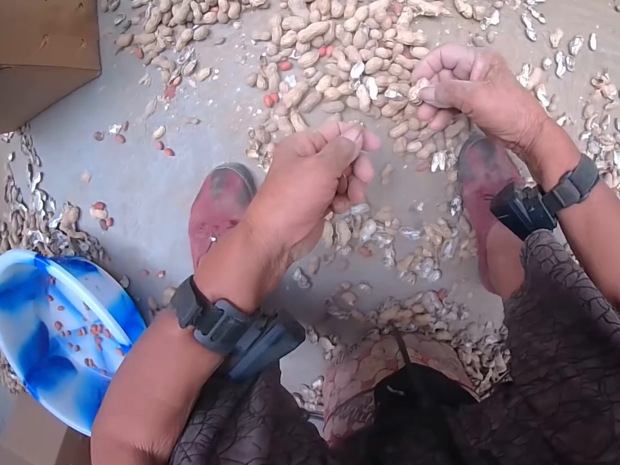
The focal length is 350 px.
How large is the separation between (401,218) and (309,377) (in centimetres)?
31.8

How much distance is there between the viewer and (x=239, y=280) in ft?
0.696

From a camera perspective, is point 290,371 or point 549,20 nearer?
point 549,20

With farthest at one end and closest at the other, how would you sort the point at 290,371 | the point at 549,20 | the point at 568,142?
the point at 290,371
the point at 549,20
the point at 568,142

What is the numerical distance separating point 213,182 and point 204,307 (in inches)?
9.59

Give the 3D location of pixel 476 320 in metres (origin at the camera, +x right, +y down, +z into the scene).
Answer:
(0.271, 0.151, 0.514)

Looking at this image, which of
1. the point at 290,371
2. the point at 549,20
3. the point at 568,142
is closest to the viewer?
the point at 568,142

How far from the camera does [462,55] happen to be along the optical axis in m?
0.242

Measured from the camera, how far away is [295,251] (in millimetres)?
241

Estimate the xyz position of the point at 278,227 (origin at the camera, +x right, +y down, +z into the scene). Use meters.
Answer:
(-0.020, -0.003, 0.222)

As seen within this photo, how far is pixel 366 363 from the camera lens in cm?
46.6

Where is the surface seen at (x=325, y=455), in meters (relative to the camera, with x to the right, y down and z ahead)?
(0.003, 0.164, 0.217)

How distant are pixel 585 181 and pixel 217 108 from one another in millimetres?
418

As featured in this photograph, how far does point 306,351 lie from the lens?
21.33 inches

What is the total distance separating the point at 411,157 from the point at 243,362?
0.317 metres

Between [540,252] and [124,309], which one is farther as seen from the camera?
[124,309]

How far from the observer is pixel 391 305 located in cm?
49.8

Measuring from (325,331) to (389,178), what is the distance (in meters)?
0.253

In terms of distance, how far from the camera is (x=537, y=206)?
24.3 centimetres

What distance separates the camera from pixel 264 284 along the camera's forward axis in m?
0.231

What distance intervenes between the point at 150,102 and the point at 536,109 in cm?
45.0

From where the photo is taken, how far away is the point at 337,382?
1.585 feet
